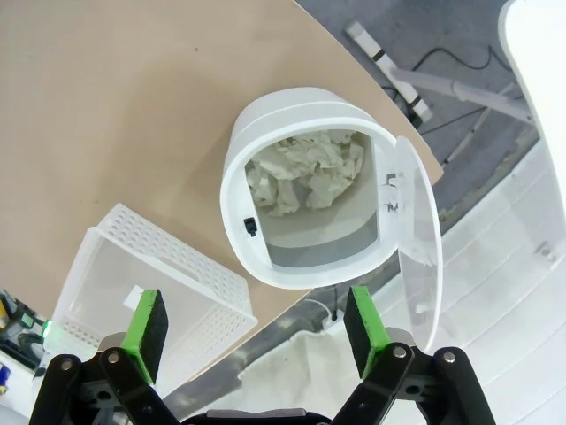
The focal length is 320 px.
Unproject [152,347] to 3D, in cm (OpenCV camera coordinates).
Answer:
(-5.2, 5.1, 11.5)

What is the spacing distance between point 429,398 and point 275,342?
188.1cm

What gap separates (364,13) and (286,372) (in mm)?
1800

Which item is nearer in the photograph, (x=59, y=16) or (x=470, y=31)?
(x=59, y=16)

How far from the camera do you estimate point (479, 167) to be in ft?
4.489

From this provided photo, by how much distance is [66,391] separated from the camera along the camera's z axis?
7.3 cm

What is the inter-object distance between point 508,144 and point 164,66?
164.8cm

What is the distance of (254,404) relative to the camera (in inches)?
67.62

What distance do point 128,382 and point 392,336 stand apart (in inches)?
3.88

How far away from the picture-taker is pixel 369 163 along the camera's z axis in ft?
0.904

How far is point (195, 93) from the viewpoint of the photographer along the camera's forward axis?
0.959ft

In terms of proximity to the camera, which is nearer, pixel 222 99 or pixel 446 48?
pixel 222 99

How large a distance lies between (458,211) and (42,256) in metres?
1.647

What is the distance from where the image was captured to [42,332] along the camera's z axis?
1.744 feet

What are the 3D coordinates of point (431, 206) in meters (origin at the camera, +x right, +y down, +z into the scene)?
(0.057, -0.005, 0.116)

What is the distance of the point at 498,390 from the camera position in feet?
2.821

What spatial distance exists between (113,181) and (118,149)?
40 mm

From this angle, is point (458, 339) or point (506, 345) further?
point (458, 339)

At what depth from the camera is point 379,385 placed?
0.085 metres

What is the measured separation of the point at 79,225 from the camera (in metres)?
0.352

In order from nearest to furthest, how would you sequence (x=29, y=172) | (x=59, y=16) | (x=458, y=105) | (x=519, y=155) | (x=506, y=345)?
(x=59, y=16) → (x=29, y=172) → (x=506, y=345) → (x=458, y=105) → (x=519, y=155)

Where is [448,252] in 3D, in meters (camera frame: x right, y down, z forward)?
(0.792, 0.155, 1.401)

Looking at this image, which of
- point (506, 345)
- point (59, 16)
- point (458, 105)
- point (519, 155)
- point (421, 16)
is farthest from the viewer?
point (519, 155)
